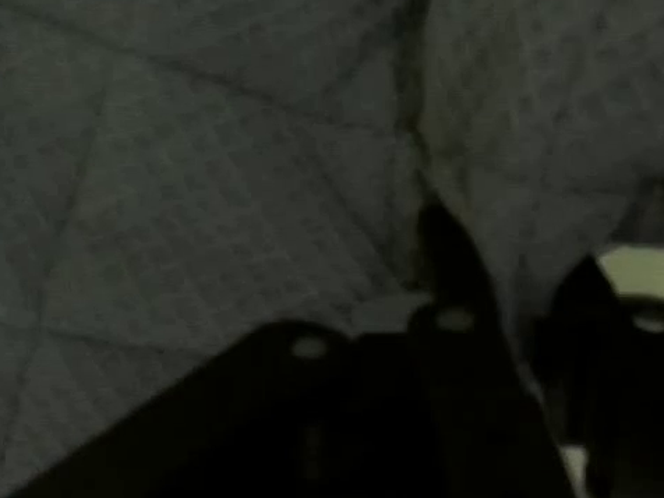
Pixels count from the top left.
distance from camera to the spot at pixel (9, 244) (cm)? Reply in plain English.

The spot at pixel (9, 244) sits about 16.7 centimeters away.

distance from camera to the spot at pixel (156, 176) (cm)? Reply in plain English.

The spot at pixel (156, 176) sits about 16.2 centimeters away.

distance from camera to the spot at pixel (579, 156) (cm)? Reply in plain English.

The spot at pixel (579, 156) sits about 12.9 centimeters away.

distance from camera to the spot at pixel (356, 92) (cm)? Reply in plain English.

The spot at pixel (356, 92) sits about 15.9 centimeters away.

distance from camera to the spot at pixel (476, 165) (cm)? Reply in plain English.

The spot at pixel (476, 165) sits about 14.0 centimeters away.

distance from camera to the spot at pixel (382, 137) (cm)? Reply in plain English.

The spot at pixel (382, 137) sits about 15.9 centimeters away.

